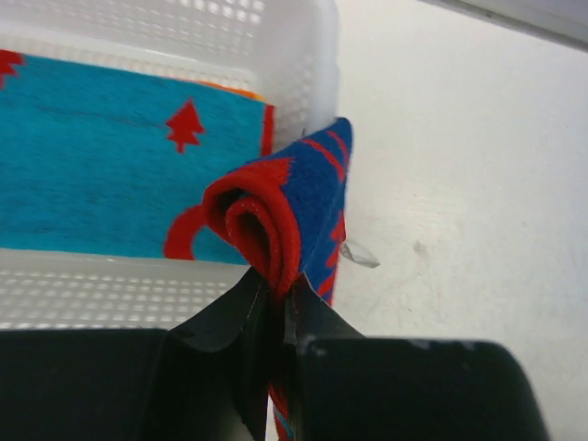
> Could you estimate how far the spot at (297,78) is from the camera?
29cm
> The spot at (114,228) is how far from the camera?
25cm
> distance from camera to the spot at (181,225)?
26cm
